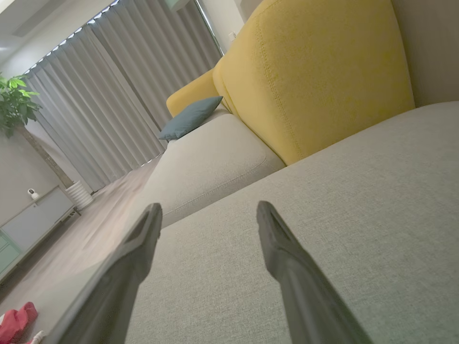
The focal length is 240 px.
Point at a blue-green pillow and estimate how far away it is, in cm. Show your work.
Pixel: (198, 111)
Edge pixels: (165, 139), (216, 97)
Size in pixels = sqrt((216 - 165)**2 + (139 - 97)**2) = 66 px
Real size ~ 49.5 cm
Depth = focal length * real size / size in pixels = 240 * 49.5 / 66 = 180.0 cm
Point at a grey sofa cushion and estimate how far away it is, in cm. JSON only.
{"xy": [393, 203], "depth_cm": 25.0}
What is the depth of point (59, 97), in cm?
358.6
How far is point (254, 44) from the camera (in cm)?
51.1
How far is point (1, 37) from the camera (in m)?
2.911
